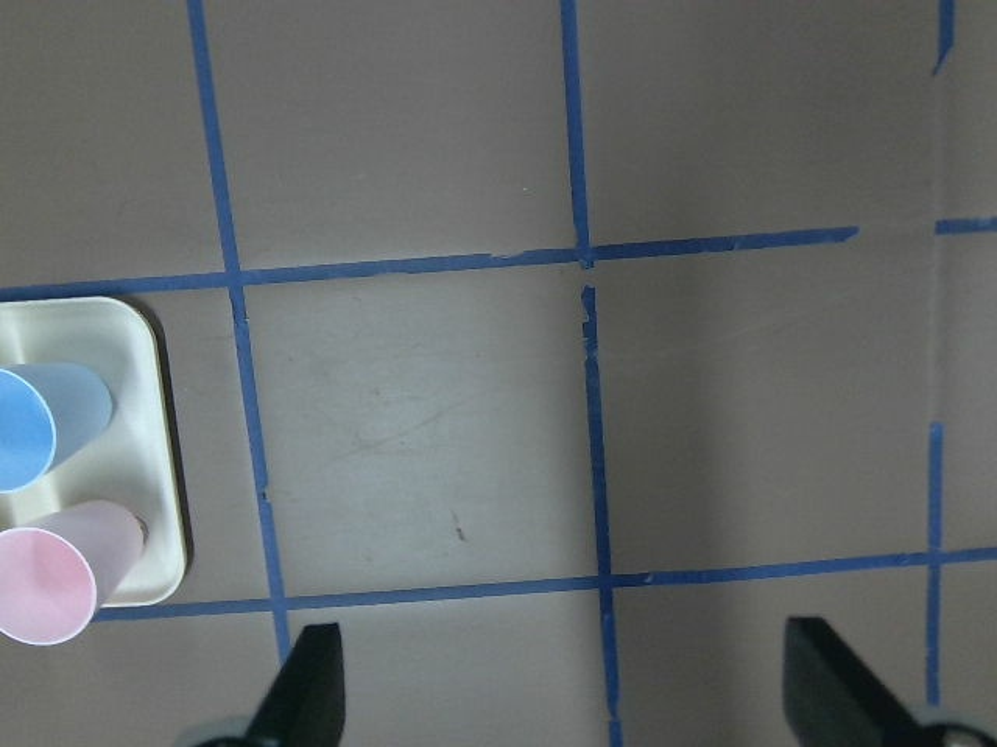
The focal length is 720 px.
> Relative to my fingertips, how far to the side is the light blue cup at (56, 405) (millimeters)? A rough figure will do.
left by 281 millimetres
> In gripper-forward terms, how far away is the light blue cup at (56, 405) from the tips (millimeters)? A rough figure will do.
roughly 271 millimetres
